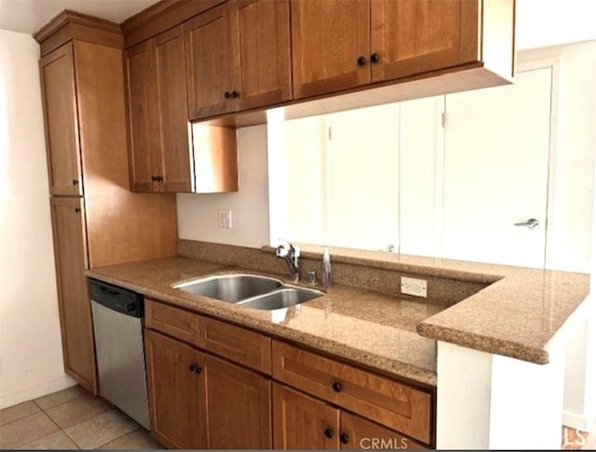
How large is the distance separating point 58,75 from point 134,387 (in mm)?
1922

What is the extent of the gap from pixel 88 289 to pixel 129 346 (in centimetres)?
54

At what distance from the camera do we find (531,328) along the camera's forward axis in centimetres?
102

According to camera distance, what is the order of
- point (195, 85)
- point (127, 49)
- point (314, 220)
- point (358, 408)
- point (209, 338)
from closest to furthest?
point (358, 408) < point (209, 338) < point (195, 85) < point (127, 49) < point (314, 220)

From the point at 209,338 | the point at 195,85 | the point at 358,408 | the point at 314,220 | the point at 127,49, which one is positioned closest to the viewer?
the point at 358,408

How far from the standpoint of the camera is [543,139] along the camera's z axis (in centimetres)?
285

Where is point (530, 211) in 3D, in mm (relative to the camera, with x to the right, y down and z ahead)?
(1617, -100, 2953)

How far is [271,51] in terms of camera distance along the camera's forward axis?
1.82 m

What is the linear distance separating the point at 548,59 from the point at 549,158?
0.64 metres

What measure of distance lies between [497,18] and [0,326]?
3.14 metres

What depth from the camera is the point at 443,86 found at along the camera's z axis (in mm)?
1578

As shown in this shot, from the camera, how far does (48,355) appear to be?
290cm

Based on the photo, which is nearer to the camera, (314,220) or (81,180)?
(81,180)

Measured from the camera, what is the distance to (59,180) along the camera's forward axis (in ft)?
9.01

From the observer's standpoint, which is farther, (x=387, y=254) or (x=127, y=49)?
(x=127, y=49)

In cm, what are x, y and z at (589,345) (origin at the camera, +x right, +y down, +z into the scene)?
(175, 72, 255)

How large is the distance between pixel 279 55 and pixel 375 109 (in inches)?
80.6

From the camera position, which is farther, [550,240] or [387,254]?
[550,240]

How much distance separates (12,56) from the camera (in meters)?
2.67

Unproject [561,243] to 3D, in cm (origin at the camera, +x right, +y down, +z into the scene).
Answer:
(170, 11, 274)

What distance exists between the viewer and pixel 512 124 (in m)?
3.00

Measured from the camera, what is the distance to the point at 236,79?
2006mm

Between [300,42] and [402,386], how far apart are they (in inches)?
52.2
